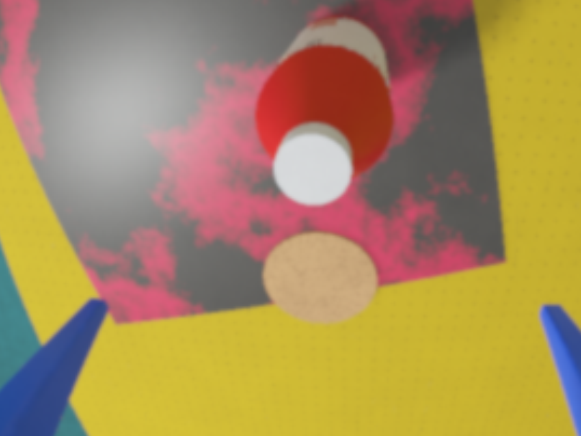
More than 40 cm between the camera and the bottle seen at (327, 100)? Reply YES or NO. NO
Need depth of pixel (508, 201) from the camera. Looks like 40.4 cm.
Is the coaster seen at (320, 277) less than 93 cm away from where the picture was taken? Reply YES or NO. YES
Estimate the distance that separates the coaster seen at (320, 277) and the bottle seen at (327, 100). My estimate is 26.9 cm.
